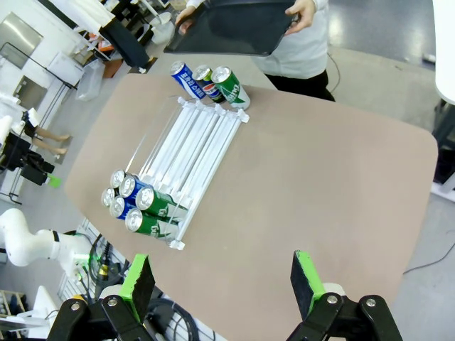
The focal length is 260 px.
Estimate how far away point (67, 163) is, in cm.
275.2
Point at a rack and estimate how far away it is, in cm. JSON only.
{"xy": [182, 163], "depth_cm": 69.7}
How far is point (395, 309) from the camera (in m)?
1.016
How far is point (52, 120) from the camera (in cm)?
351.7
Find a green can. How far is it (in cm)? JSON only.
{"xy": [225, 79], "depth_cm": 56.6}
